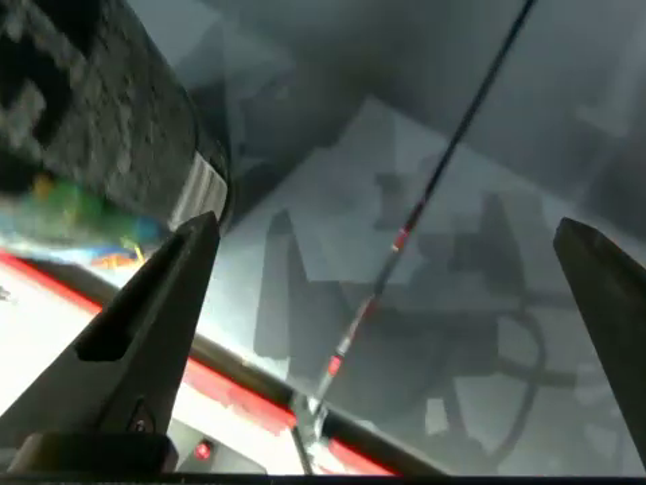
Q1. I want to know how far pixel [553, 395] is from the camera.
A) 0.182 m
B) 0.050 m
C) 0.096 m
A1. A)

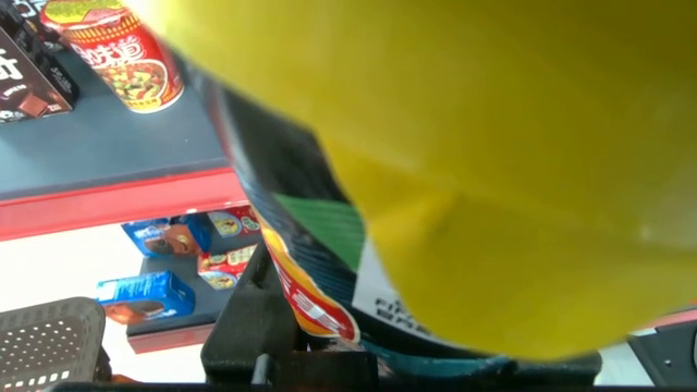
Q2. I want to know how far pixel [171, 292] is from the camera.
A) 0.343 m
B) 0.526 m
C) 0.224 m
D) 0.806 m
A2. B)

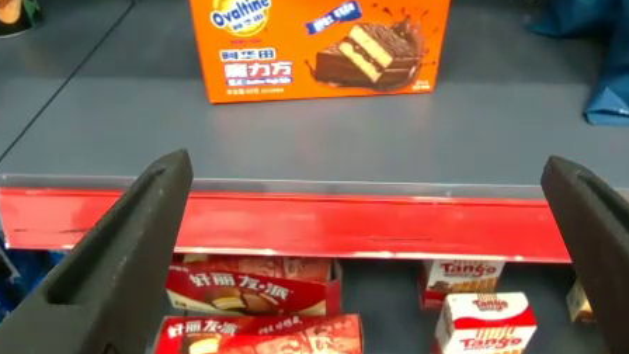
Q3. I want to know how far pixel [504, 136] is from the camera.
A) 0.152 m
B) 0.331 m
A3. B)

